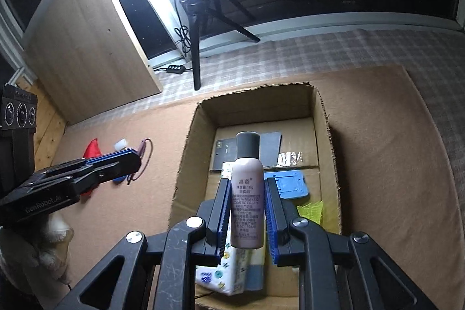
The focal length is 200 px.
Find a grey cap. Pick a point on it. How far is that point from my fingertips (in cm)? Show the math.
Where the fingertips would meet: pixel (248, 187), depth ≈ 12.9 cm
Grey cap: pixel (248, 145), depth ≈ 12.0 cm
Forward = object depth − fingertip depth = 12.0 − 12.9 = -0.9 cm
Right of the fingertips ≈ 0.0 cm
Down from the fingertips ≈ -2.9 cm
Straight-line distance = √(forward² + right² + down²) = √((-0.9)² + 0.0² + (-2.9)²) = 3.0 cm
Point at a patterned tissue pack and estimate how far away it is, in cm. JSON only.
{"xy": [230, 267], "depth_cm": 14.8}
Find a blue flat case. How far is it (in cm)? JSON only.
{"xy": [288, 183], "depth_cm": 22.5}
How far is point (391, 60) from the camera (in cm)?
30.3
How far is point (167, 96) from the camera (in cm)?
44.1
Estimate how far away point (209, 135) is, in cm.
30.0
